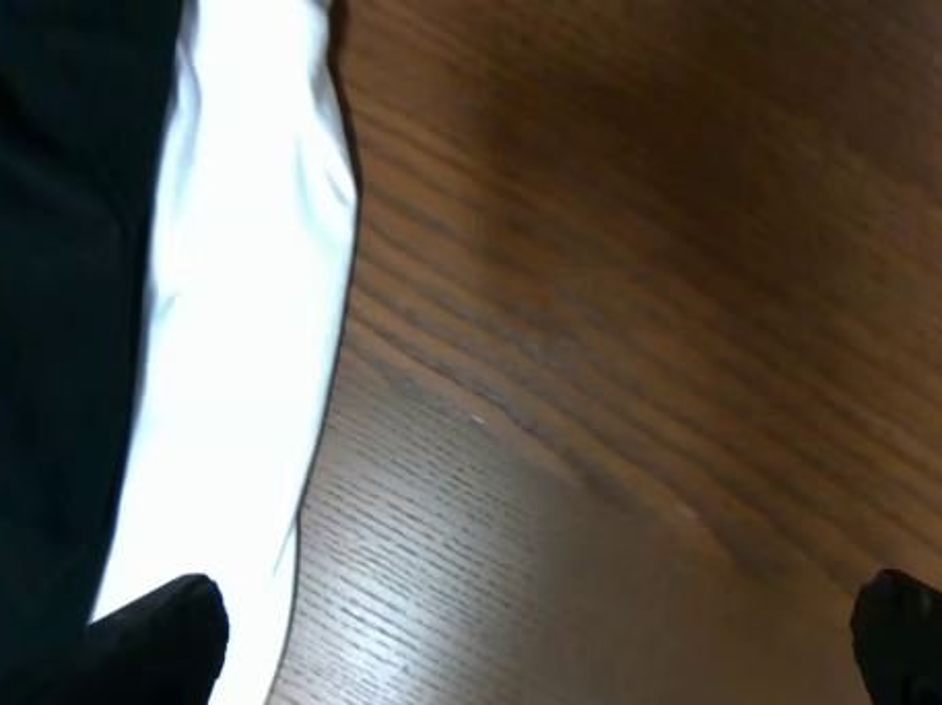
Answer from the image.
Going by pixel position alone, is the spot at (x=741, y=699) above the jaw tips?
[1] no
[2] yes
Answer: 1
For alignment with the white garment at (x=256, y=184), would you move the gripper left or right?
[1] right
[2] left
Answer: 2
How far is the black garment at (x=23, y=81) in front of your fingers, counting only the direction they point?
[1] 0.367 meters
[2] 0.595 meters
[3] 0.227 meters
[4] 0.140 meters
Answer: 4
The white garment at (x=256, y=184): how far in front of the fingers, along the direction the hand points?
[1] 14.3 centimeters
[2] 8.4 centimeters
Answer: 1
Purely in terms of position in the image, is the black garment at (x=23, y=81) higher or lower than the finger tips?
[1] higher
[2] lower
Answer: 1
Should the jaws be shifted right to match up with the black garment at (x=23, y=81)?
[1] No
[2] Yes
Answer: 1
